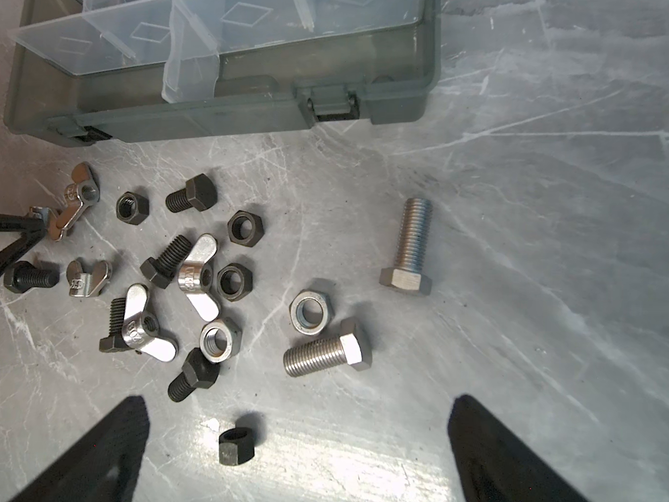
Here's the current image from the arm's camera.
A lid slides in horizontally and hides the long silver screw at pixel (x=404, y=277) only after hiding the large black screw at pixel (x=198, y=193). From which side of the image does it enter: left or right?
left
Would you disagree or agree that, from the camera's view, the long silver screw at pixel (x=404, y=277) is not on the gripper's left?
agree
With one ping from a sonar on the camera, would it pick up the echo off the black hex nut at pixel (x=133, y=203) after the one off the long silver screw at pixel (x=404, y=277)?
yes
